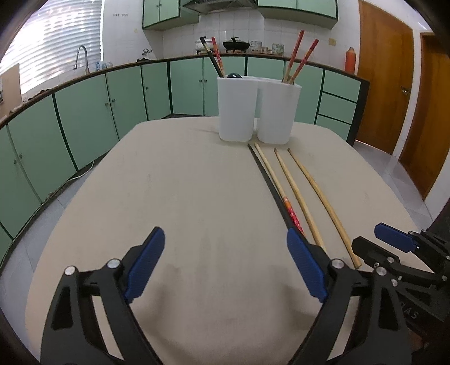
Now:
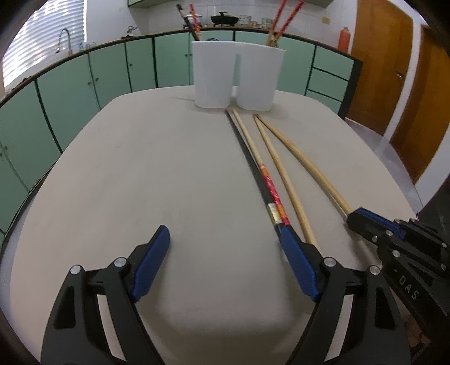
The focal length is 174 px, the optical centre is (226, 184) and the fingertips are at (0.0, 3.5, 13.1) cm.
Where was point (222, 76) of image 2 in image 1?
[244, 111]
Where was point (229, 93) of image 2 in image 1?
[251, 127]
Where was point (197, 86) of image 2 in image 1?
[221, 120]
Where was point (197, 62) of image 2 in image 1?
[221, 98]
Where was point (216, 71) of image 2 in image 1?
[241, 107]
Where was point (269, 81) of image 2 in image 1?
[288, 115]
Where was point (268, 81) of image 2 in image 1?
[287, 116]
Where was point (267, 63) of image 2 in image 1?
[286, 100]
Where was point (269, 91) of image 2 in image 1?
[287, 126]
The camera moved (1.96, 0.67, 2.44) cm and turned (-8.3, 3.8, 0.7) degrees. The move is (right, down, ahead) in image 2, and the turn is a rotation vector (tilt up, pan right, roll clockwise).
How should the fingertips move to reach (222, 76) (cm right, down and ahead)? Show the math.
In image 1: (244, 111)
Lens distortion: too large to triangulate
Estimated depth: about 23.4 cm
Right of the camera: about -0.7 cm
Down from the camera: about -17.0 cm
Offset = (right, down, depth) - fingertips = (-0.7, -17.0, 23.4) - (0.0, 3.5, 13.1) = (-0.7, -20.5, 10.3) cm
Between the fingers? no
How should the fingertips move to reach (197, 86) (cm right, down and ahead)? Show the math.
In image 1: (221, 120)
Lens distortion: too large to triangulate
Estimated depth: about 24.8 cm
Right of the camera: about -4.7 cm
Down from the camera: about -16.1 cm
Offset = (right, down, depth) - fingertips = (-4.7, -16.1, 24.8) - (0.0, 3.5, 13.1) = (-4.7, -19.6, 11.7) cm
Between the fingers? no
